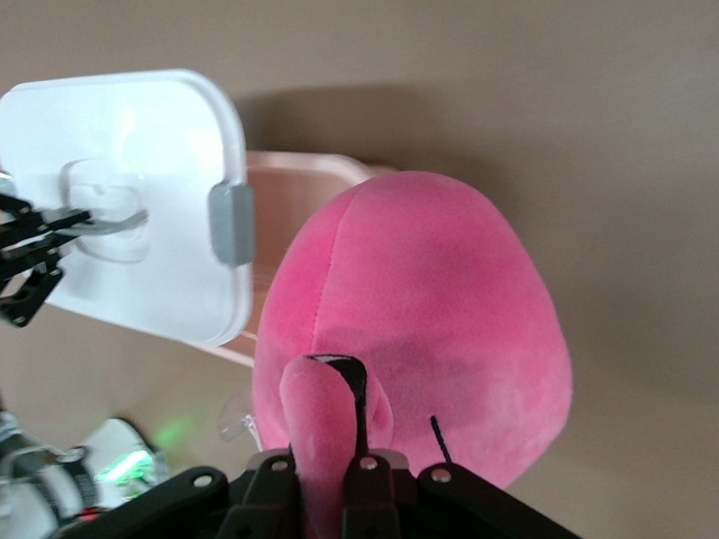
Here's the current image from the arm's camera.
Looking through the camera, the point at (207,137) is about 30.6 cm away.
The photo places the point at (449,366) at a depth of 17.0 cm.
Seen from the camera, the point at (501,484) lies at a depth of 17.4 cm.
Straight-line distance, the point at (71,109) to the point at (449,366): 39.3 cm.
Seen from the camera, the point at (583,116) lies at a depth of 39.1 cm.
